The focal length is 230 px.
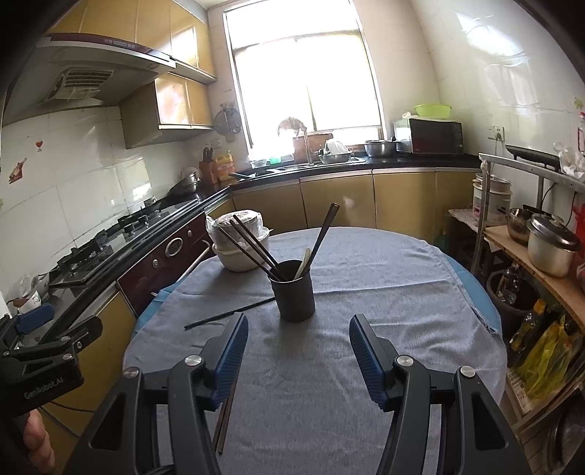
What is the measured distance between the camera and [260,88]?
1487 millimetres

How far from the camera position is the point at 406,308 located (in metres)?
0.41

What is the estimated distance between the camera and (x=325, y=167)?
3.949 ft

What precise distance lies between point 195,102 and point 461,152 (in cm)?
199.3

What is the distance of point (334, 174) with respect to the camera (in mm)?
1212

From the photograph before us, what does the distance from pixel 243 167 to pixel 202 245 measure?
3.590ft

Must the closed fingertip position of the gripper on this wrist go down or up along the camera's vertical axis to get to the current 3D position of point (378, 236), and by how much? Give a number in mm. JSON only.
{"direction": "up", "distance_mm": 107}

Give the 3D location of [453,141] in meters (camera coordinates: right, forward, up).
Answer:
(1.096, 1.126, 0.814)

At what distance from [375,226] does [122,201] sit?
5.153 ft

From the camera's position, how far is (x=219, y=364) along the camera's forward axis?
3.05 inches

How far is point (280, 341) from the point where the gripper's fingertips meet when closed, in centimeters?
30.1

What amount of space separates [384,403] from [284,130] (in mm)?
1651

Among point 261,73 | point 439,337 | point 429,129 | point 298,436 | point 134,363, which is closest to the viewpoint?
point 298,436

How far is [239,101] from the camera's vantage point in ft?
4.93

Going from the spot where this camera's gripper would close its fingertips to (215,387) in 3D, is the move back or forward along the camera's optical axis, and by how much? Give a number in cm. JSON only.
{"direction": "back", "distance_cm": 5.9}

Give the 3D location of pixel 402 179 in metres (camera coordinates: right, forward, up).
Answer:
(0.626, 1.169, 0.463)

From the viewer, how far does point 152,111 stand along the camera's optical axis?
893mm

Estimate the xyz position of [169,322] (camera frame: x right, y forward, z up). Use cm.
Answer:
(-32.6, 49.3, -16.7)

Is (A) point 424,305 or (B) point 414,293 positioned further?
(B) point 414,293

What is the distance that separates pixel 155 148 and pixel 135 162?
0.834ft

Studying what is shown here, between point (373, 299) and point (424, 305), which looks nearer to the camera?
point (424, 305)

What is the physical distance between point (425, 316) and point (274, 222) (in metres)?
1.13

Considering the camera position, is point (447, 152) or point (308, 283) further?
point (447, 152)

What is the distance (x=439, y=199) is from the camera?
118.2 cm

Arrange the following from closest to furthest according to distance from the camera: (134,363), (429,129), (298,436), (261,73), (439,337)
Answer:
(298,436) → (439,337) → (134,363) → (429,129) → (261,73)

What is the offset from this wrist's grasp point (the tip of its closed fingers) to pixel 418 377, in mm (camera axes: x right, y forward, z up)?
(43, -64, -8)

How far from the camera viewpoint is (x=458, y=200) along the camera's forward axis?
3.794 ft
